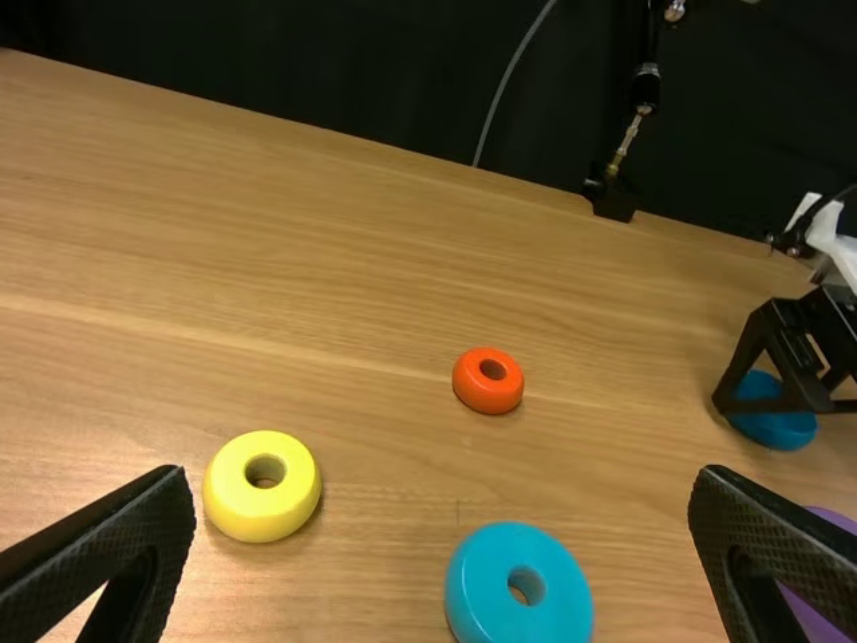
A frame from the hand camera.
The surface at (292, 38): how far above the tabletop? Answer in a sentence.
Its height is 6.2 centimeters.
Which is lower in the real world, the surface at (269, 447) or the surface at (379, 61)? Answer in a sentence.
The surface at (269, 447) is lower.
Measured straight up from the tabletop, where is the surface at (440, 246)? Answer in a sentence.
Its height is 0.0 centimeters.
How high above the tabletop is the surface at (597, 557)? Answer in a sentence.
It's 0.0 centimeters up.
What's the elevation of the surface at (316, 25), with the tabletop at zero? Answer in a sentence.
It's 8.2 centimeters up.
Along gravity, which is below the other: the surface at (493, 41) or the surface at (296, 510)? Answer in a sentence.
It's the surface at (296, 510).
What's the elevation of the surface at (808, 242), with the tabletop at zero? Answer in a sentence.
Its height is 11.9 centimeters.
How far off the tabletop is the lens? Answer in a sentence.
The camera is at 21.9 centimeters.
